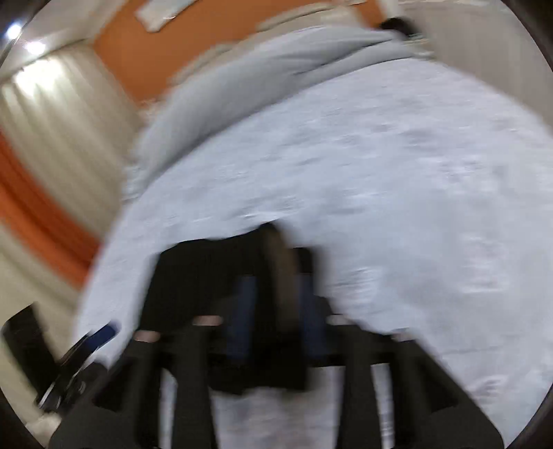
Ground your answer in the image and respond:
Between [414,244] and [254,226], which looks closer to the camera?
[414,244]

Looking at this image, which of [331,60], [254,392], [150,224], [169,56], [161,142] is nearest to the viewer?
[254,392]

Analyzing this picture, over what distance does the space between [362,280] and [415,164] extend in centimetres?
21.7

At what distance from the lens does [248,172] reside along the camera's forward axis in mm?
512

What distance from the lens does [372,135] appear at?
0.384 metres

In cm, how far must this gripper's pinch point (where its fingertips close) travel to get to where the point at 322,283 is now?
14.3

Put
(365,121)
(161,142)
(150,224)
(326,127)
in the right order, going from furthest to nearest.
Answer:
(161,142)
(150,224)
(326,127)
(365,121)

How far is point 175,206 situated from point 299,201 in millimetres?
431

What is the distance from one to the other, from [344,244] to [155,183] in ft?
3.161

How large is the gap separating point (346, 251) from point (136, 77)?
8.563 ft

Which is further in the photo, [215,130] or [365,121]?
[215,130]

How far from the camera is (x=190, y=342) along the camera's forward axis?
64 mm

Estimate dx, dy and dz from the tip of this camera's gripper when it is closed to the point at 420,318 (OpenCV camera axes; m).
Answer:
(0.153, 0.063, 0.040)

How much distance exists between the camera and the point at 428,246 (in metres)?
0.208

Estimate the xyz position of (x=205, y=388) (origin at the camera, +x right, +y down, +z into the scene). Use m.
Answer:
(-0.020, 0.048, 0.046)

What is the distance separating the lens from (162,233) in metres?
0.552

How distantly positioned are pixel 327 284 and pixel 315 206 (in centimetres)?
13.5

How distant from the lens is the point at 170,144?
87.9 centimetres

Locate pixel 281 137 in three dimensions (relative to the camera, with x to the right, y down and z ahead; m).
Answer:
(0.017, -0.243, 0.557)

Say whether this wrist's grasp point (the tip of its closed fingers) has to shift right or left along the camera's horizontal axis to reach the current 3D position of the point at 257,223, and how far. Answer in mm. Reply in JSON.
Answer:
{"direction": "left", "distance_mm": 32}

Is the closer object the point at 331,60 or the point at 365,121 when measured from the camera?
the point at 365,121

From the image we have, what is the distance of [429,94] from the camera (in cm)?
38.3

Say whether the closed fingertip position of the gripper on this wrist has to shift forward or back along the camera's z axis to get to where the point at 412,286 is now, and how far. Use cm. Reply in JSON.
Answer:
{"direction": "forward", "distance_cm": 6.5}

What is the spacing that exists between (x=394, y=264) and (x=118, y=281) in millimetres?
729

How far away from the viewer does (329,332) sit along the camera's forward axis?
7.2 cm

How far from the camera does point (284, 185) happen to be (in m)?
0.411

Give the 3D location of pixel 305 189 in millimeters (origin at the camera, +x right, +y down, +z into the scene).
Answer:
(54, -64, 375)
